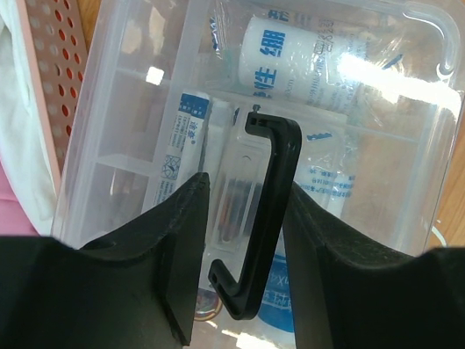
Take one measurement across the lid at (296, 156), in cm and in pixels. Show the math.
Real size ≈ 16.9 cm
Edges: (79, 104), (441, 191)
Size in pixels = √((441 - 79)² + (191 - 104)²) = 372 px
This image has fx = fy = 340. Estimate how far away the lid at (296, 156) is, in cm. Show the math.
Depth = focal length × real size / size in pixels = 340 × 16.9 / 372 = 15.4 cm
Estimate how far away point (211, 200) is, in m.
0.16
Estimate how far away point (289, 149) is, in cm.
11.9
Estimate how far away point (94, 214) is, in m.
0.17
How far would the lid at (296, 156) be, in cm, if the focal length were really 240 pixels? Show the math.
Depth = focal length × real size / size in pixels = 240 × 16.9 / 372 = 10.9 cm
